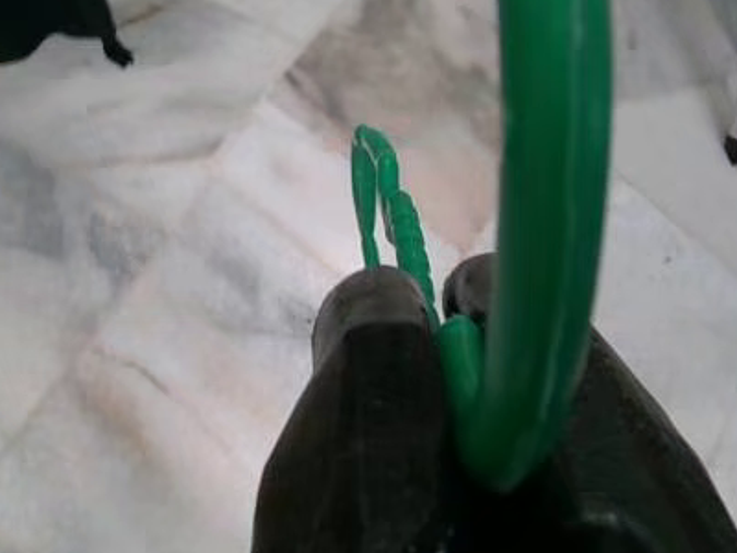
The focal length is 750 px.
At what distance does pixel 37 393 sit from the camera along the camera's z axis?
731 mm

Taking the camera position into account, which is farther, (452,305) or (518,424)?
(452,305)

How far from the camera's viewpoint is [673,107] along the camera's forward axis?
95.5 centimetres

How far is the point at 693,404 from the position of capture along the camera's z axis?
802 millimetres

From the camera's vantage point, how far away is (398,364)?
0.065 metres

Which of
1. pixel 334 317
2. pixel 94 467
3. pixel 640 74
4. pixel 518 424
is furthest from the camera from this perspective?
pixel 640 74

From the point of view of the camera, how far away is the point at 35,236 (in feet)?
2.643

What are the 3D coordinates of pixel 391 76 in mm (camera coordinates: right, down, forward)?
(29, -250, 934)

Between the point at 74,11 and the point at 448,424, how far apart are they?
715 mm

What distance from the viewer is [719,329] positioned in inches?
33.09

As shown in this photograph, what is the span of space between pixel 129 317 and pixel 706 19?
839mm

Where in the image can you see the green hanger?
[546, 148]

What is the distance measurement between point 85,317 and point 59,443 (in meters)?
0.135

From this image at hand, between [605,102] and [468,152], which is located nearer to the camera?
[605,102]

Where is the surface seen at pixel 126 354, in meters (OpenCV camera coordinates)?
(-0.252, 0.081, 0.757)

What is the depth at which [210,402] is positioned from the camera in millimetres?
743

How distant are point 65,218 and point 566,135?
841mm

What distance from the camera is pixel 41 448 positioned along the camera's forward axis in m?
0.707
